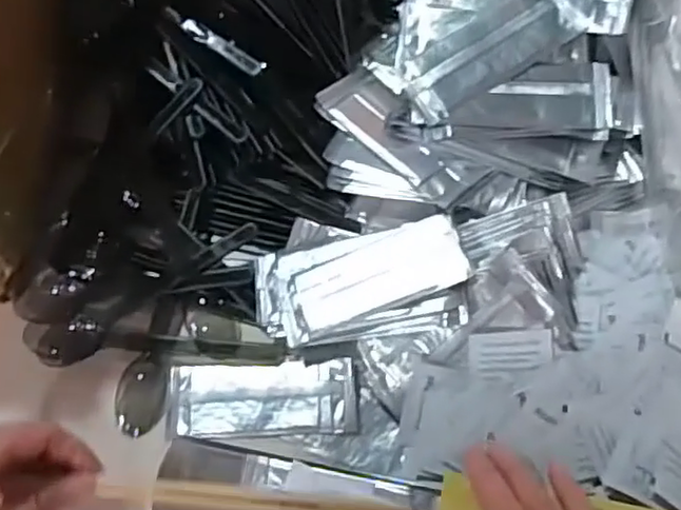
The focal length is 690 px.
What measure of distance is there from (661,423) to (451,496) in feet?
0.459

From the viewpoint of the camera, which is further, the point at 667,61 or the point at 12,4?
the point at 667,61

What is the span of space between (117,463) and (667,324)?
1.172 feet

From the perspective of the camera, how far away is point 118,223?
0.486 meters

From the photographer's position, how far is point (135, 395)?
45.4 cm

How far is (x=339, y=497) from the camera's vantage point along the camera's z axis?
397mm

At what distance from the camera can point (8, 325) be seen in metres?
0.463

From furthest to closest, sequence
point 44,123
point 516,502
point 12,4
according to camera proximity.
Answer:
point 44,123, point 12,4, point 516,502

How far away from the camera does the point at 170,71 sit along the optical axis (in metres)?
0.475

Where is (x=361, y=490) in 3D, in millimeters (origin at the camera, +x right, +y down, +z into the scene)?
(12, 136, 398)

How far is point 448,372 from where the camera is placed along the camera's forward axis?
0.424 metres

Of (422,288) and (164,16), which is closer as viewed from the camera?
(422,288)

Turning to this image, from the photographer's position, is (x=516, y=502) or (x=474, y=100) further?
(x=474, y=100)

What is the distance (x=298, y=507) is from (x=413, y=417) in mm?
87

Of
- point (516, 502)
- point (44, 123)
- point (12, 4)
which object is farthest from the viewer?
point (44, 123)

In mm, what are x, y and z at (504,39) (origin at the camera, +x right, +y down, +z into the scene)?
(107, -141, 449)

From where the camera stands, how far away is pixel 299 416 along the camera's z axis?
442 mm

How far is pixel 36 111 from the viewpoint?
0.446 m

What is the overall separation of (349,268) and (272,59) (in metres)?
0.165

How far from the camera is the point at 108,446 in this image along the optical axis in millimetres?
447

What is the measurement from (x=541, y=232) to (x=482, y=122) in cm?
8.1

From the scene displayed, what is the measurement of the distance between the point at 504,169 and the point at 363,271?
11.2cm

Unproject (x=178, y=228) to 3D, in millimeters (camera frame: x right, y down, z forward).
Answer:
(-111, -18, 472)
